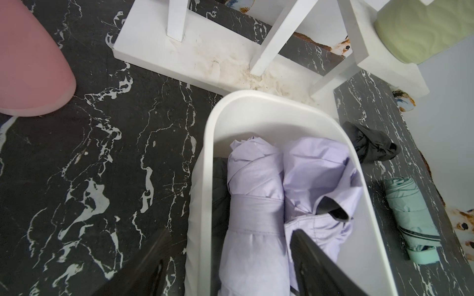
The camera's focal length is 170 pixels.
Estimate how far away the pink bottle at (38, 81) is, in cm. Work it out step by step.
Physical size ≈ 8.8 cm
Opposite edges: (38, 21), (38, 115)
Size in pixels = 115 - 21 = 94 px
Depth = focal length · physical size / size in pixels = 170 · 8.8 / 94 = 15.9 cm
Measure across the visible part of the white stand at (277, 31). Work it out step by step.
Physical size ≈ 3.1 cm
Opposite edges: (271, 27), (287, 39)
Size in pixels = √((287 - 271)² + (39 - 27)²) = 20 px
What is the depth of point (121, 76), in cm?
23.8
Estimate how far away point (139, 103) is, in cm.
23.6
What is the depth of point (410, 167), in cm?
48.9
